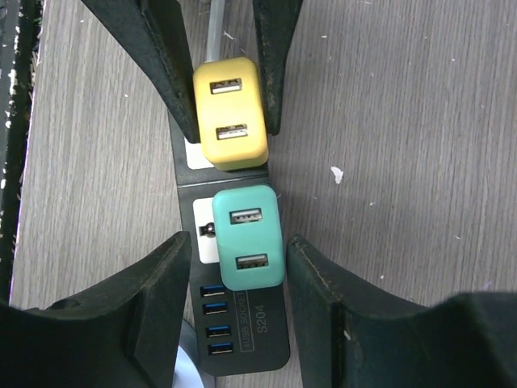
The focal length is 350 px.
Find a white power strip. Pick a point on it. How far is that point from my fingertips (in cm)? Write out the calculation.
Where the fingertips would meet: pixel (235, 240), depth ≈ 14.9 cm
White power strip: pixel (208, 248), depth ≈ 18.1 cm
Ahead = object depth − fingertip depth = 18.1 − 14.9 = 3.2 cm
Right of the fingertips ≈ -1.5 cm
Down from the fingertips ≈ 0.8 cm
Straight-line distance = √(ahead² + right² + down²) = √(3.2² + (-1.5)² + 0.8²) = 3.6 cm
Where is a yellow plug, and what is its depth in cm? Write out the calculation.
Location: (224, 78)
Edges: (198, 119), (262, 110)
Size in pixels = √((262 − 198)² + (119 − 110)²) = 65 px
Actual size ≈ 2.5 cm
Depth = focal length × actual size ÷ size in pixels = 350 × 2.5 ÷ 65 = 13.5 cm
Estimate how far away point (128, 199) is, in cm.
21.3
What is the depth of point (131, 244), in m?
0.214
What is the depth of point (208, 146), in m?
0.135
